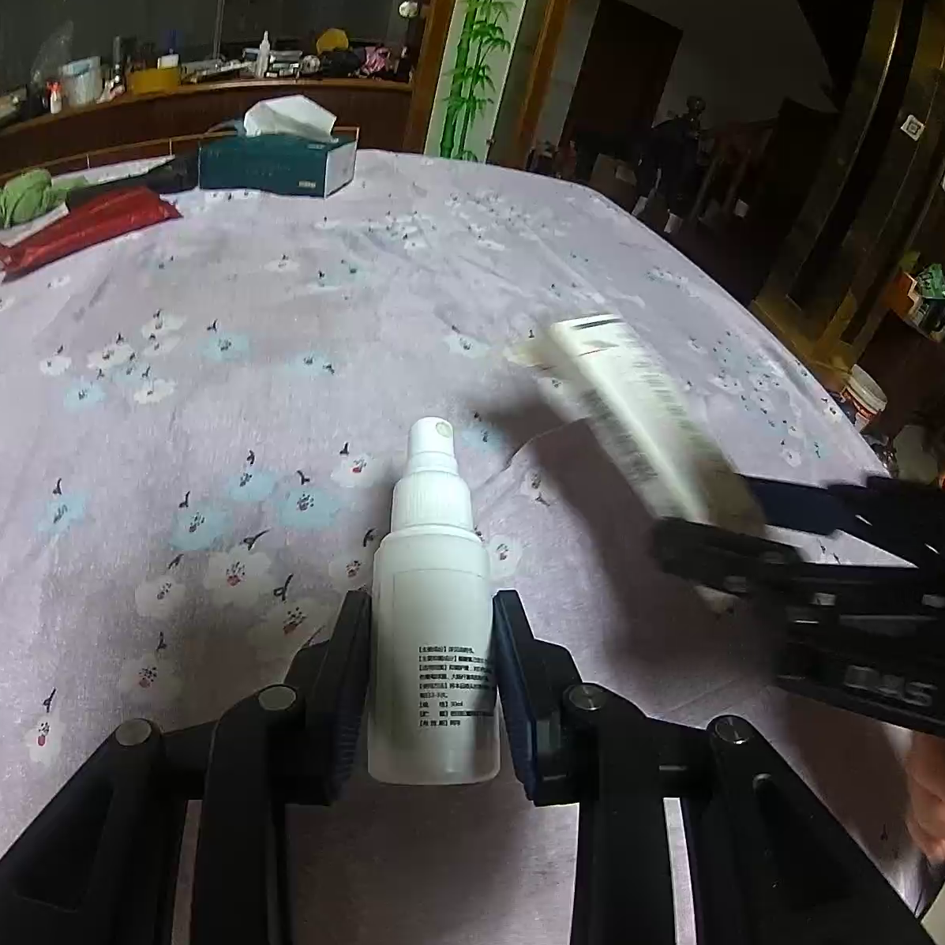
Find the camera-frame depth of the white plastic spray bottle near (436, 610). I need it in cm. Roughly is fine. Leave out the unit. 10
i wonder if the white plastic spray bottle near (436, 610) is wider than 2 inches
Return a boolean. False
